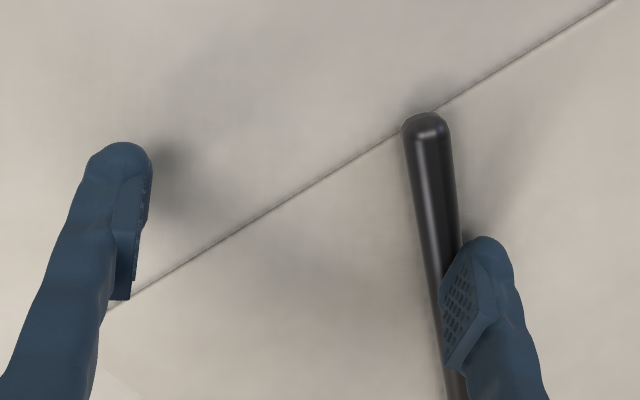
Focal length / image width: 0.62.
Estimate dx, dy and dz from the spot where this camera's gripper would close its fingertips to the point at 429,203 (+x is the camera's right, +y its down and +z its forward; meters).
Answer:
(0.040, -0.008, -0.004)

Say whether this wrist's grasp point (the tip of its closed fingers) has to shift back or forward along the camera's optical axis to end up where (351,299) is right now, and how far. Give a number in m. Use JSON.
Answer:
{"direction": "forward", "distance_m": 0.034}

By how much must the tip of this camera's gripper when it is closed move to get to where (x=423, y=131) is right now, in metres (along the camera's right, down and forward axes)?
(0.035, -0.030, -0.015)

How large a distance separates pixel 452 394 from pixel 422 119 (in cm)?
12.8

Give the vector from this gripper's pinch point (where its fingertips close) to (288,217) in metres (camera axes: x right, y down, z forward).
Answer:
(-0.008, -0.003, 0.014)

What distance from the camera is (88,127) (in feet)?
0.442

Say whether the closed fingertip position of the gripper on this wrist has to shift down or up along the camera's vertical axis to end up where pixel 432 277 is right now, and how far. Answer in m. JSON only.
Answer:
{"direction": "down", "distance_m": 0.019}

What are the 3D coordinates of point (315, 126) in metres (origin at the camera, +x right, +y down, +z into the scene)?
(-0.002, -0.025, 0.137)

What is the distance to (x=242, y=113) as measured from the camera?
0.439ft

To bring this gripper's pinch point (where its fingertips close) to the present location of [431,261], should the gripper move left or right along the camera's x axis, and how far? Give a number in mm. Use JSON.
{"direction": "right", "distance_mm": 44}

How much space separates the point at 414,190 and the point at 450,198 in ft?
0.039

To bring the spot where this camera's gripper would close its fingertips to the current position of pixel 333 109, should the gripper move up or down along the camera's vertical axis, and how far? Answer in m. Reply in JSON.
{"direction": "up", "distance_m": 0.039}

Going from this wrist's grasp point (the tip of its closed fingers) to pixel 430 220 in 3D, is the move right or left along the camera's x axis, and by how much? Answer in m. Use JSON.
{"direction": "right", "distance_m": 0.041}

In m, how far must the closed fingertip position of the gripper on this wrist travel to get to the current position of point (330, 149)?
0.028

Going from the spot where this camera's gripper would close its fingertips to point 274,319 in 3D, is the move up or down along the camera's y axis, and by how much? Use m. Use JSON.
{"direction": "down", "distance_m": 0.042}

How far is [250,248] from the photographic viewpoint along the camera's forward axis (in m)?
0.156

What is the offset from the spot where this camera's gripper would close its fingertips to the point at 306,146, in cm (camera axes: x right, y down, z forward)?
(-0.1, -2.8, 0.5)

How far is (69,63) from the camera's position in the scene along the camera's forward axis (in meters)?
0.125

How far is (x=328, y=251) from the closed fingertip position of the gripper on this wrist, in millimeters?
26
